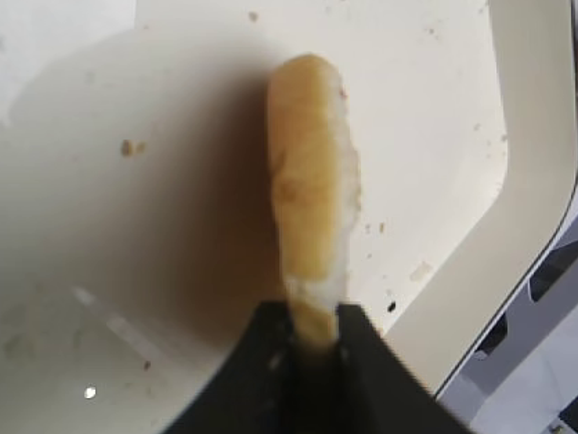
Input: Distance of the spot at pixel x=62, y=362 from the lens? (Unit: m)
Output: 0.148 m
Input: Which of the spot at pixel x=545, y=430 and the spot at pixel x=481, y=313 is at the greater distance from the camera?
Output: The spot at pixel x=545, y=430
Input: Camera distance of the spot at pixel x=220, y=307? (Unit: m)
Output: 0.175 m
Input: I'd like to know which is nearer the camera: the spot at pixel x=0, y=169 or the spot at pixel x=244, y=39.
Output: The spot at pixel x=0, y=169
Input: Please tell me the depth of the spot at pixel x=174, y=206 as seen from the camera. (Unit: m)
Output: 0.154 m
